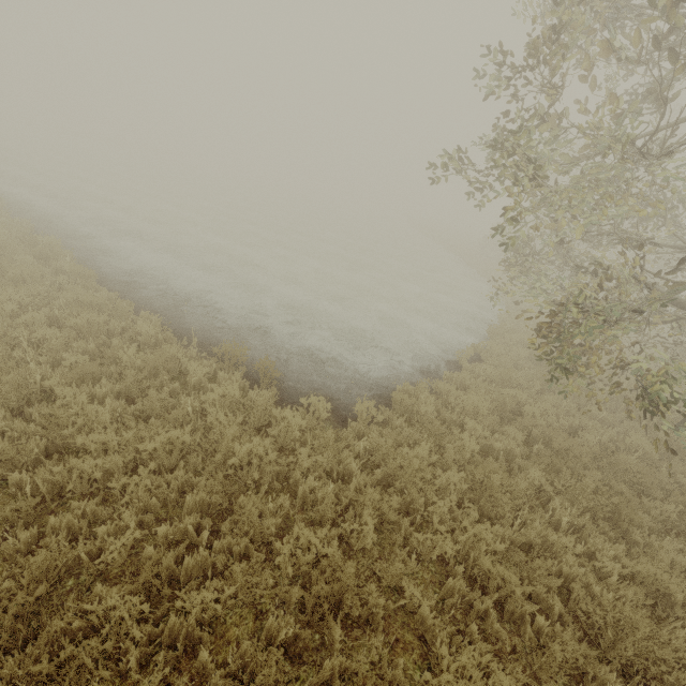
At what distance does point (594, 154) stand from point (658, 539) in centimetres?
688

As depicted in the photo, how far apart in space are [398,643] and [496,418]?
518 centimetres

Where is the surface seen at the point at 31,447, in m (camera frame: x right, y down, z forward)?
(-3.79, 1.27, 4.18)

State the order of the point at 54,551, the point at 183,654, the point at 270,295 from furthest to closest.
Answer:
the point at 270,295, the point at 54,551, the point at 183,654

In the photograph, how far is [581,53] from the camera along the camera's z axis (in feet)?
18.4

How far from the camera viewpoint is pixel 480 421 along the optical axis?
7.36 m

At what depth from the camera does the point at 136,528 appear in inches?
149

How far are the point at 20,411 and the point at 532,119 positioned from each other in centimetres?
990

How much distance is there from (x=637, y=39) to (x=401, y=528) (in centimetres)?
821

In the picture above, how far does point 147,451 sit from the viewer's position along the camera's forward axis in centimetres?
426

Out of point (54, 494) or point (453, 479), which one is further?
point (453, 479)

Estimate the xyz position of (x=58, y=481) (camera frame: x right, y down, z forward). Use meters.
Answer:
(-3.35, 1.64, 4.04)

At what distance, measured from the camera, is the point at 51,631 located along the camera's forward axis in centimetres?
276

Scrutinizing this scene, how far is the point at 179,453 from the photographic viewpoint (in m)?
5.04

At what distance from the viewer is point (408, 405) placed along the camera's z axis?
23.4 ft

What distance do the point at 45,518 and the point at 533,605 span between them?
230 inches

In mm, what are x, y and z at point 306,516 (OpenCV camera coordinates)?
(-477, 2234, 4426)

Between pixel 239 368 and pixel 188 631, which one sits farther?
pixel 239 368

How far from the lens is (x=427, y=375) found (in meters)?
9.06

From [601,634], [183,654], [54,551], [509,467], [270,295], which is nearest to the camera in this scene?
[183,654]

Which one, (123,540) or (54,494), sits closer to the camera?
(123,540)
